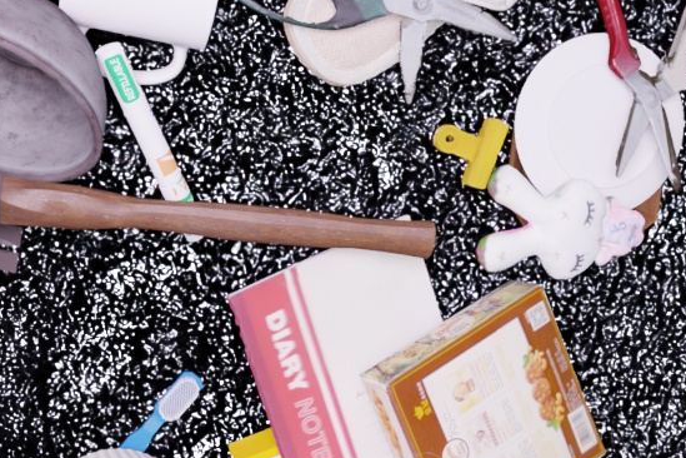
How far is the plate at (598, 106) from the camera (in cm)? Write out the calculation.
Endpoints: (602, 33), (602, 194)
Real size ≈ 11.7 cm
Apparent size = 194 - 33 = 161 px
Focal length ≈ 1150 px
Depth = focal length × real size / apparent size = 1150 × 11.7 / 161 = 83.6 cm
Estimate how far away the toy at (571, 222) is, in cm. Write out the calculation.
Endpoints: (479, 241), (642, 240)
Real size ≈ 11.6 cm
Apparent size = √((642 - 479)² + (241 - 240)²) = 163 px
Depth = focal length × real size / apparent size = 1150 × 11.6 / 163 = 81.8 cm
